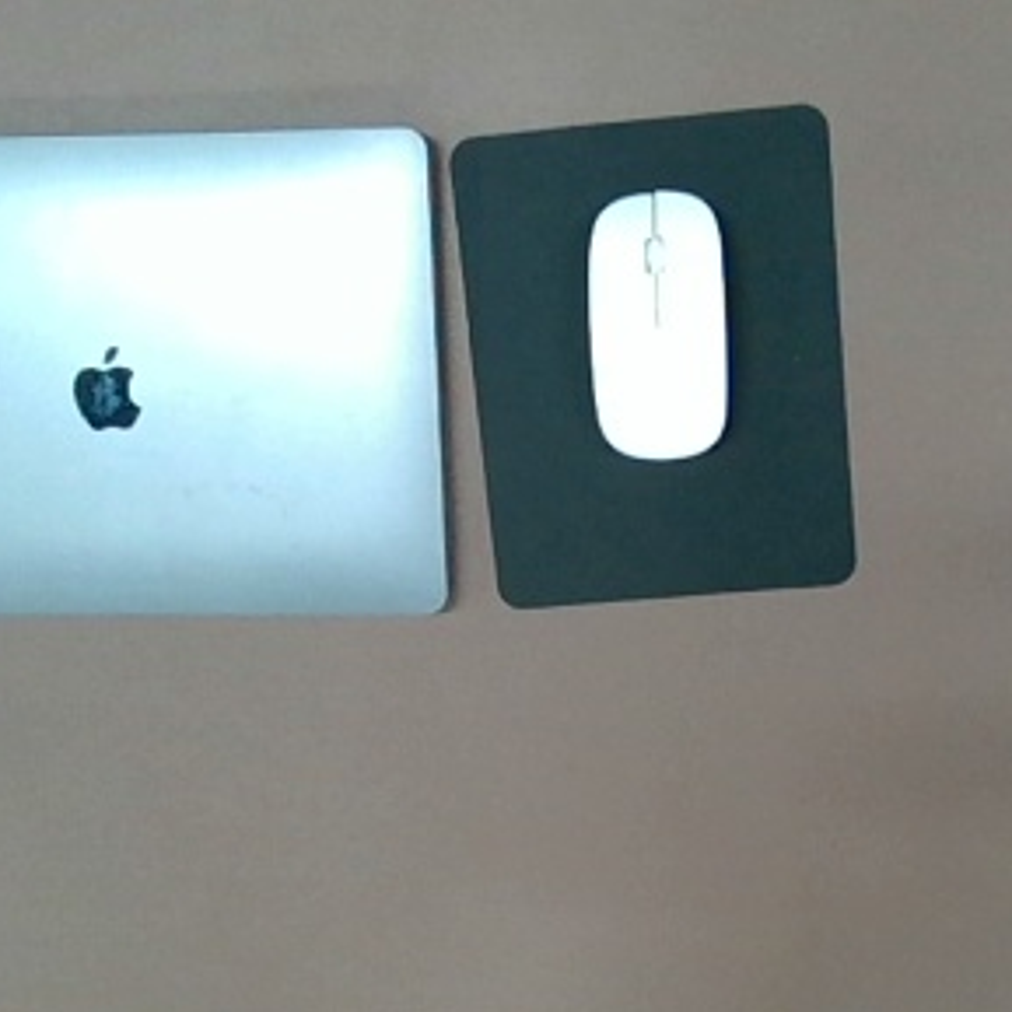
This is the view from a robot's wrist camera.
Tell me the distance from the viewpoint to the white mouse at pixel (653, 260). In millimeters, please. Roughly 586 millimeters.
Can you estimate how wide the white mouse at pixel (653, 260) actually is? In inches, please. Roughly 2.3 inches.
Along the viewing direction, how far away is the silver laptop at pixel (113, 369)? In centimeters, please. Roughly 60.3 centimeters.
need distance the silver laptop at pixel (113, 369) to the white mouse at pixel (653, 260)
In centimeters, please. Roughly 24.6 centimeters.
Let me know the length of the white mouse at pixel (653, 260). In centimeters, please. Roughly 11.5 centimeters.
